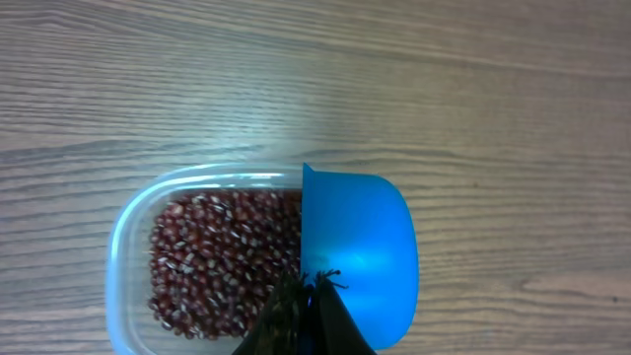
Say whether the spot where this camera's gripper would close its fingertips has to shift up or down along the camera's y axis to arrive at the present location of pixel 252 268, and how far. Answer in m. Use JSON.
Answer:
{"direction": "down", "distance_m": 0.023}

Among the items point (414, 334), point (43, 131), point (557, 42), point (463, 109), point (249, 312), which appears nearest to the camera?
point (249, 312)

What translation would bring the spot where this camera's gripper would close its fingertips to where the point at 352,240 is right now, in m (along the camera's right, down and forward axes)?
(0.013, -0.014, 0.010)

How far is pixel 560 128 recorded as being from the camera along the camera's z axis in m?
0.314

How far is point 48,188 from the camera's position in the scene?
22.0 cm

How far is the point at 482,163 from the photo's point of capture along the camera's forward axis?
29.4 centimetres

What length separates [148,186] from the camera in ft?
0.766

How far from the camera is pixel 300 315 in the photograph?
0.071 metres

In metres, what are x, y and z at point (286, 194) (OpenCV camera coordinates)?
(-0.017, 0.012, 0.210)

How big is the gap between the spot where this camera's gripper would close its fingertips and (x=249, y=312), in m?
0.117

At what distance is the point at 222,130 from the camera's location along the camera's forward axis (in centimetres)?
24.6

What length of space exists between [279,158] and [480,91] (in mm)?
199

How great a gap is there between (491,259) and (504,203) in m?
0.053

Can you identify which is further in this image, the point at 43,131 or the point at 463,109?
the point at 463,109

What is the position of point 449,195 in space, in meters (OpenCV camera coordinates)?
(0.122, 0.018, 0.285)

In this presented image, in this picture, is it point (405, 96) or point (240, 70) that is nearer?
point (240, 70)

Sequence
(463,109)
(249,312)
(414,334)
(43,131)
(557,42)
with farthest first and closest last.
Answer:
1. (557,42)
2. (463,109)
3. (414,334)
4. (43,131)
5. (249,312)

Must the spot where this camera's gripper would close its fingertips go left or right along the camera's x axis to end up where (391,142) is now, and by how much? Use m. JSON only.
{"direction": "right", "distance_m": 0.068}

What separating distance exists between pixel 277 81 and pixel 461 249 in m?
0.217

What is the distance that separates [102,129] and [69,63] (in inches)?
2.03

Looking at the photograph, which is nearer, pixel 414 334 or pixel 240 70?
pixel 240 70

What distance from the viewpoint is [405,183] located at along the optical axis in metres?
0.276

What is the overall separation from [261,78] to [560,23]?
308 millimetres

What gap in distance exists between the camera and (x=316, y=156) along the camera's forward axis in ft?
0.855

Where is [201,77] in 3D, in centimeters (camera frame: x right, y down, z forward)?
(-8.5, -7.5, 24.4)

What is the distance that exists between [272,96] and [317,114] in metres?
0.039

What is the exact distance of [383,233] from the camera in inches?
4.21
